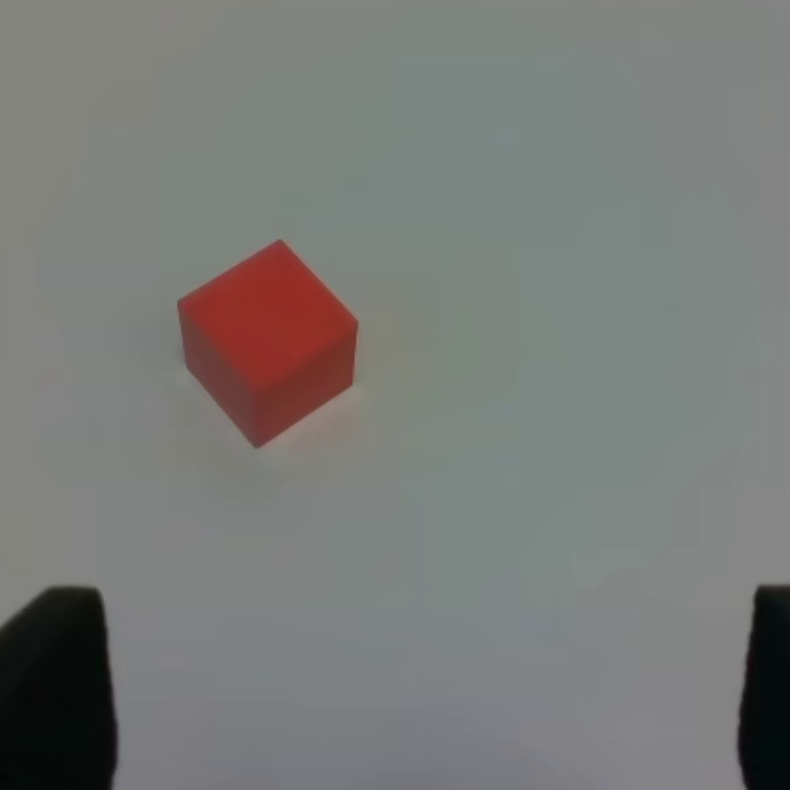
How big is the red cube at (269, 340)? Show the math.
Actual span ≈ 5.0 cm
Edges: (224, 273), (315, 408)
Span in pixels = √((315 − 224)² + (408 − 273)²) = 163 px
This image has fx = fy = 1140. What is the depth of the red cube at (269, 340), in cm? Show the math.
Depth = focal length × actual span / span in pixels = 1140 × 5.0 / 163 = 35.0 cm
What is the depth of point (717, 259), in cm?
40.8
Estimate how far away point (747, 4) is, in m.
0.481
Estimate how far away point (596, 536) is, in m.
0.346
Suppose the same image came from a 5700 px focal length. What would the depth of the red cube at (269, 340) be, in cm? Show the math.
Depth = focal length × actual span / span in pixels = 5700 × 5.0 / 163 = 174.8 cm
